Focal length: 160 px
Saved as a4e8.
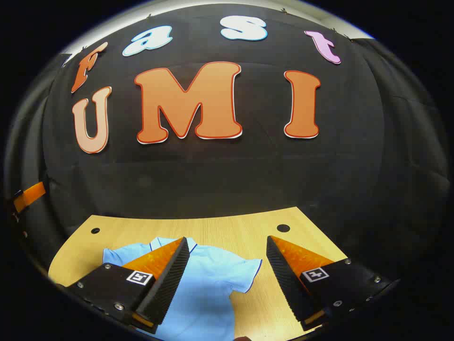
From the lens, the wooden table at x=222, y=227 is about 0.548 meters away.
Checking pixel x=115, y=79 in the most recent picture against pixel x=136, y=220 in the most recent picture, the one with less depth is pixel x=115, y=79 in the most recent picture.
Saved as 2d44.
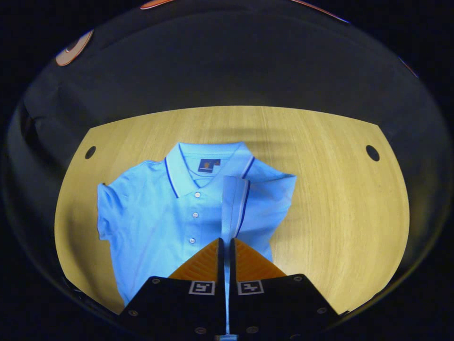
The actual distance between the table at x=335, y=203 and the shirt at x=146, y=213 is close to 0.348 meters.
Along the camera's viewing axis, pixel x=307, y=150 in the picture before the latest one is 0.527 meters out.
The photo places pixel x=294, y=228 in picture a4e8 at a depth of 0.491 meters.
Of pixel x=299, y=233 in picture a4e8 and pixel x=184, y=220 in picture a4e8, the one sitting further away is pixel x=184, y=220 in picture a4e8.
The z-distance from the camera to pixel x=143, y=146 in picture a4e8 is 0.459 meters.
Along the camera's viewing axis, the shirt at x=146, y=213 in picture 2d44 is 0.241 meters out.
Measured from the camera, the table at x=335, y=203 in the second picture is 0.221 meters away.
